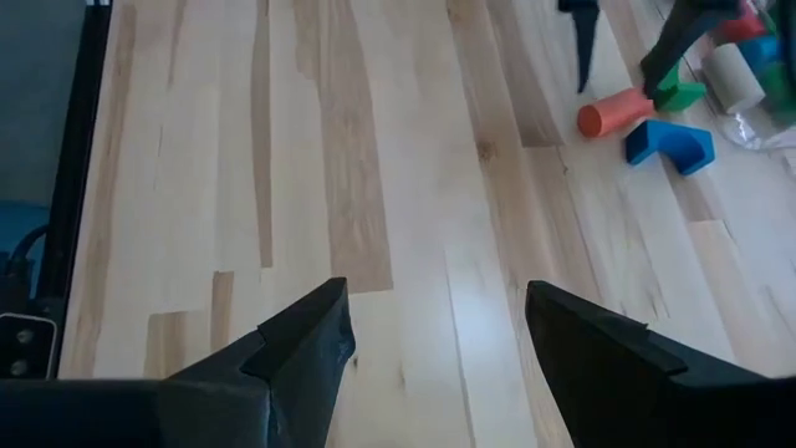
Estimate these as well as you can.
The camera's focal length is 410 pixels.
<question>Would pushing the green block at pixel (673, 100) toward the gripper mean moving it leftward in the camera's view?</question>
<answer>Yes</answer>
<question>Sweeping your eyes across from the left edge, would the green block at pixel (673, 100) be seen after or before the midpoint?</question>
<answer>After</answer>
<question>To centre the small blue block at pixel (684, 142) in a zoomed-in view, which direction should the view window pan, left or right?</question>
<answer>Right</answer>
